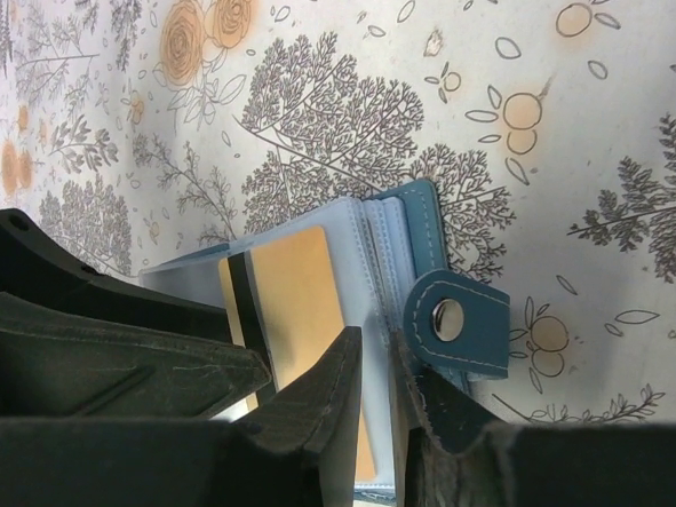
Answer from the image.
Query: The tan-orange credit card: left or right of the hand?
Result: left
Query: What's the forward offset of the tan-orange credit card from the fingertips along the tool axis? Roughly is fine.
Result: 32 millimeters
